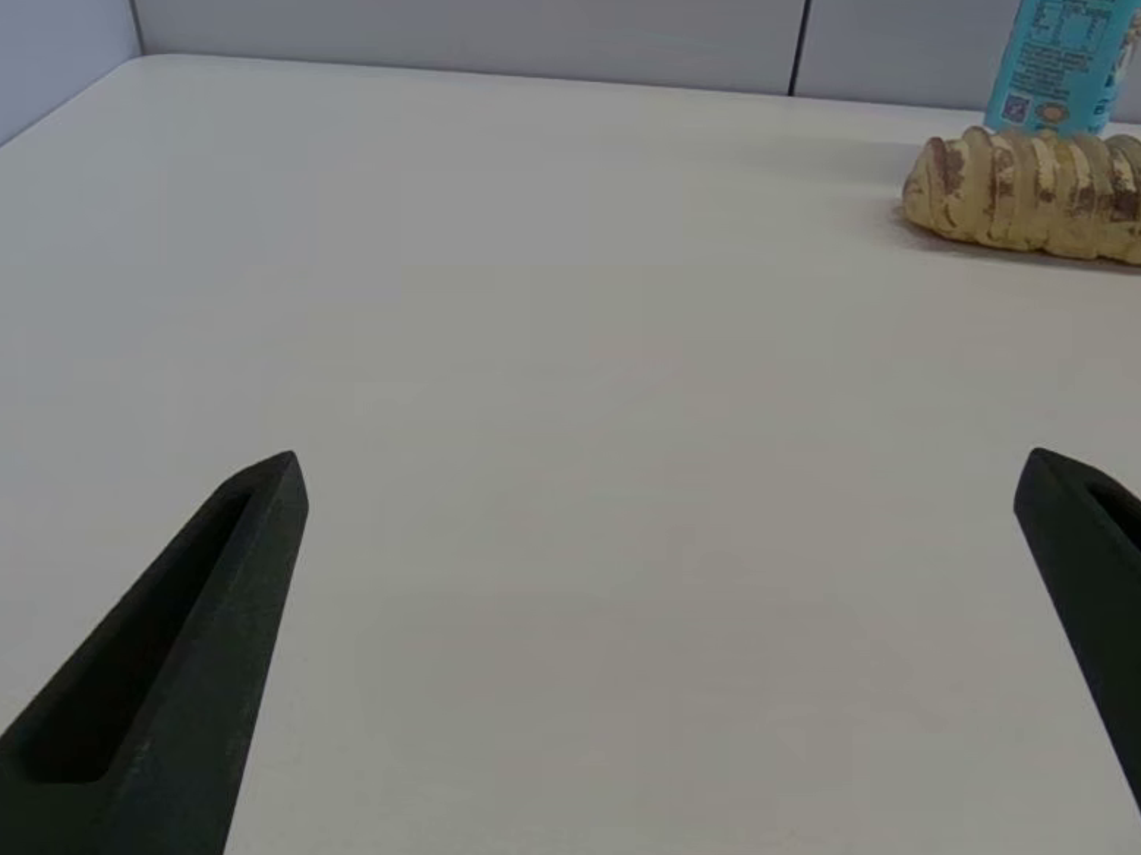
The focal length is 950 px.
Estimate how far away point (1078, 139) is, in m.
0.426
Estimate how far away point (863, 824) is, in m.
0.201
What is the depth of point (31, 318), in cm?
33.1
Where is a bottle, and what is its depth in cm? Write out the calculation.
Location: (1061, 84)
Edges: (1011, 35), (1125, 72)
Apparent size = sqrt((1125 - 1011)^2 + (72 - 35)^2) = 120 px
Physical size ≈ 5.6 cm
Depth = focal length * physical size / apparent size = 950 * 5.6 / 120 = 44.3 cm
